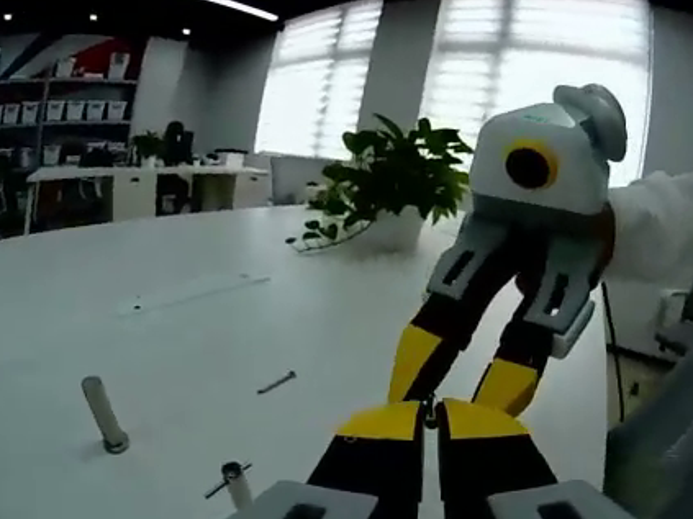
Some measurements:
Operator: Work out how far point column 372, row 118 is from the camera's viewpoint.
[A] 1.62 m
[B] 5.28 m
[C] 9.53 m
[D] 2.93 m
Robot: D
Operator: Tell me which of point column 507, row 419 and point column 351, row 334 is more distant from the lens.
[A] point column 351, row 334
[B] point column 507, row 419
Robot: A
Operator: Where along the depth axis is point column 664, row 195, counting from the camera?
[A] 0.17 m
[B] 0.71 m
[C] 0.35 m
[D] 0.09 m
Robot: A
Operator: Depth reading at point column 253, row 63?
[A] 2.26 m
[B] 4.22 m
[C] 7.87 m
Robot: B
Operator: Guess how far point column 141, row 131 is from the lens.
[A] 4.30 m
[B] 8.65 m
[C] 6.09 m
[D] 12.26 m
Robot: A
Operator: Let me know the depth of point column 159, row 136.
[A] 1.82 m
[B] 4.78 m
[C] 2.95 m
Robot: C
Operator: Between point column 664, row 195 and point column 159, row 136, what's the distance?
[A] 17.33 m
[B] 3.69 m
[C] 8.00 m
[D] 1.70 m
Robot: B
